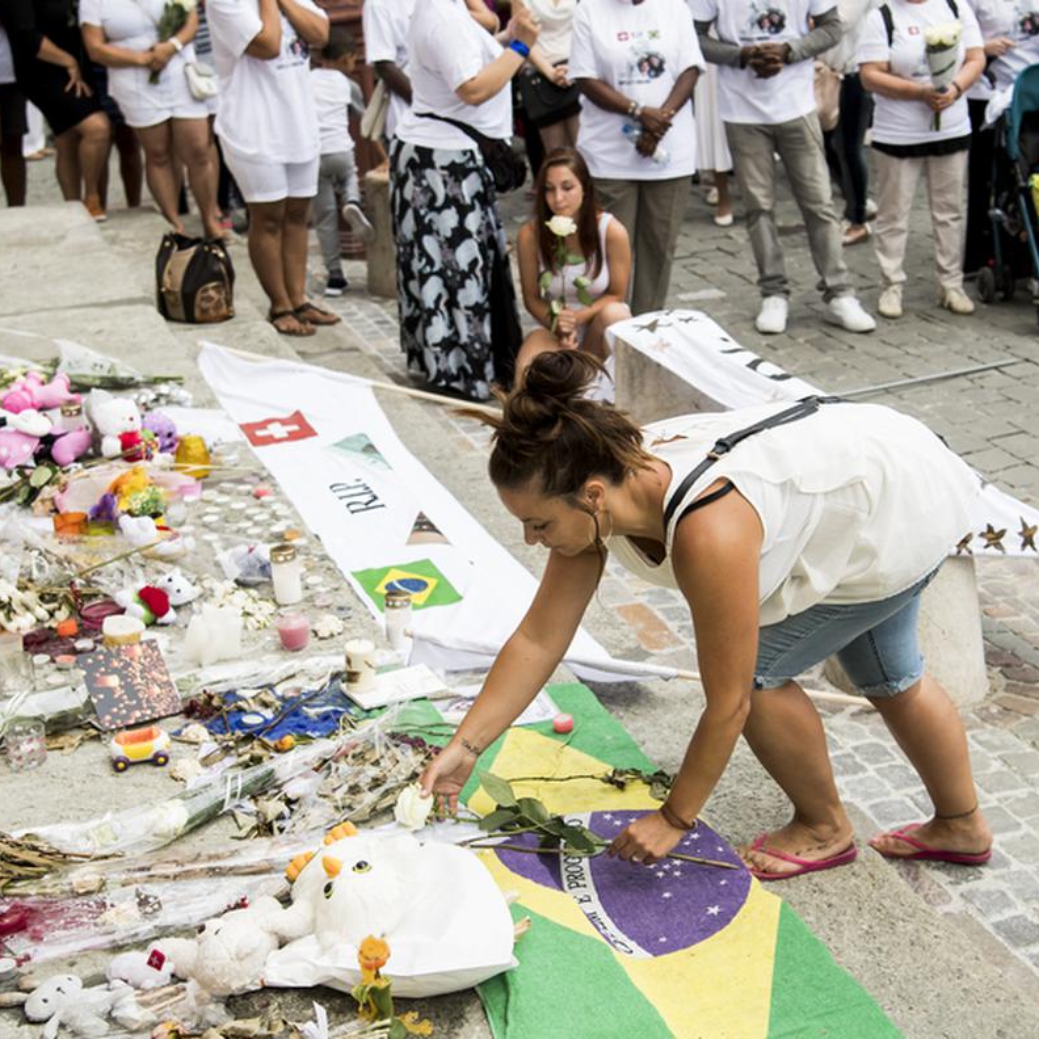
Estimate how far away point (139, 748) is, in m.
3.867
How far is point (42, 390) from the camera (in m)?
5.801
